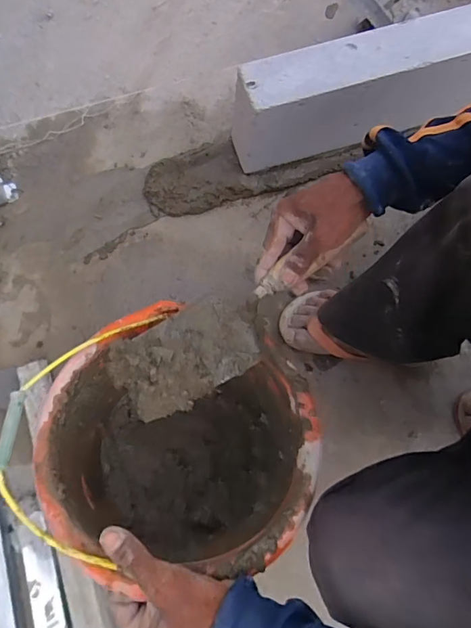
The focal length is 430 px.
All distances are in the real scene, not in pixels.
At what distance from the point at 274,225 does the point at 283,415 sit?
0.760 ft

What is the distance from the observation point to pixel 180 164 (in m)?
0.707

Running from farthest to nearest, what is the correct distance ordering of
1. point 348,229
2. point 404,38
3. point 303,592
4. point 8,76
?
point 8,76 > point 303,592 > point 404,38 > point 348,229

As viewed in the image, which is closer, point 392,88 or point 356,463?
point 392,88

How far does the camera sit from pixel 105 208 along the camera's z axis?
71.3 cm

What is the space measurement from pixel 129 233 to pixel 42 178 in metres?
0.197

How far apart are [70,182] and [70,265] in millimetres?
159

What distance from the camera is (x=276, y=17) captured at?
2.573 ft

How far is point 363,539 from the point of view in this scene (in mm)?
399

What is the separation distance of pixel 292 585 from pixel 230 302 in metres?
0.400

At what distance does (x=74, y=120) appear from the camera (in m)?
0.731

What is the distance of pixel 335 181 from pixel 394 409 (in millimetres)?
437

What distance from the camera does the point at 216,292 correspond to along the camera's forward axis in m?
0.711

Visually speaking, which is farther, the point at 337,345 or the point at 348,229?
the point at 337,345

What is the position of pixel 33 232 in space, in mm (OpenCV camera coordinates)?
(-350, -143, 701)

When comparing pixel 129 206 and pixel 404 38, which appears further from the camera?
pixel 129 206

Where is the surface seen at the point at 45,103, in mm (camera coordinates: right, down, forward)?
(-360, -399, 727)

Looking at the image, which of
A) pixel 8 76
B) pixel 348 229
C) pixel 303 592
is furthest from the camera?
pixel 8 76

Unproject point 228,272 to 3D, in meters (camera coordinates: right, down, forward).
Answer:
(-0.014, -0.076, 0.718)

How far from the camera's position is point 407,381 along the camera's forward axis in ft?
2.332

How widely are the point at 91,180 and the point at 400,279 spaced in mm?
560

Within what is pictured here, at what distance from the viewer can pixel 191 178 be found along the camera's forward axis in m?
0.708

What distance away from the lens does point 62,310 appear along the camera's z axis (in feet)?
2.269
